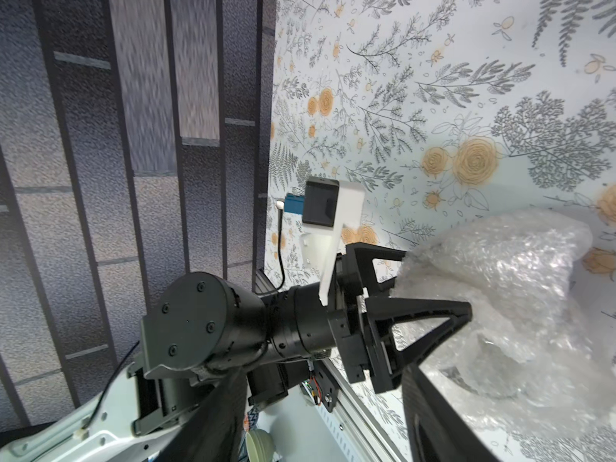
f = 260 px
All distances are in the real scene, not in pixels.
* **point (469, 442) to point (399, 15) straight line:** 0.365 m
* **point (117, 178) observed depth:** 0.546 m
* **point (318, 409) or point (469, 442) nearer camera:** point (469, 442)
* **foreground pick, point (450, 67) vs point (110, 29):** point (450, 67)
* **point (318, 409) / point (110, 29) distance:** 0.773 m
